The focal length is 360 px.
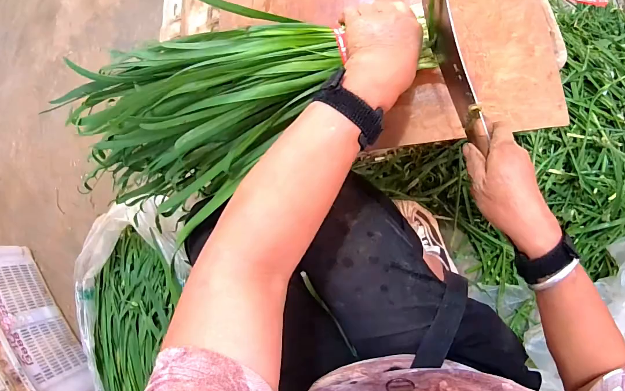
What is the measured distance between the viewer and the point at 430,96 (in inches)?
15.51

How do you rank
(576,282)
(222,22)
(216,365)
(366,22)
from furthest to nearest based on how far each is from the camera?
1. (222,22)
2. (366,22)
3. (576,282)
4. (216,365)

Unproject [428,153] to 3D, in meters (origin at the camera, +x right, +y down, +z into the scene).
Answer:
(0.240, -0.086, 0.705)

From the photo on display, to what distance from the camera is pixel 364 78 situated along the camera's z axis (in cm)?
28.2

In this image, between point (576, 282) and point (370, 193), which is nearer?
point (576, 282)

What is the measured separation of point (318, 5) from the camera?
1.370ft

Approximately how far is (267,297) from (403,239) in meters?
0.222

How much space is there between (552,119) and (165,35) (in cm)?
56.3

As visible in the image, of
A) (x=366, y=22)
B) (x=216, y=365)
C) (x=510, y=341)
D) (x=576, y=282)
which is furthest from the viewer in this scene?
(x=510, y=341)

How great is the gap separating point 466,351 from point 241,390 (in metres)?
0.287

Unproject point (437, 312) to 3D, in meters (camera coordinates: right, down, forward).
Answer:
(0.134, 0.134, 0.367)

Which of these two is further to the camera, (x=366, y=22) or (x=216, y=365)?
(x=366, y=22)

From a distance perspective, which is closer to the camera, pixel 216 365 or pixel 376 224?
pixel 216 365

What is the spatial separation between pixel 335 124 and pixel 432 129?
176 mm

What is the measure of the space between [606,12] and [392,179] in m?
0.767

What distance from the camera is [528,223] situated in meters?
0.266

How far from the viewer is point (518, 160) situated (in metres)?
0.279

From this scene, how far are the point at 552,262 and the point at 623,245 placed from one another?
534mm

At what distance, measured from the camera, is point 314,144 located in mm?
260

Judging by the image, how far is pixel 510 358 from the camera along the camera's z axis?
354 mm

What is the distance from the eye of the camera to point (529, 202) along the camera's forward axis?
0.879 feet

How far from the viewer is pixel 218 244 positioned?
22.7 centimetres

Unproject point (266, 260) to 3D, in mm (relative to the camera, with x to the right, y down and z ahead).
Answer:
(-32, 43, 237)
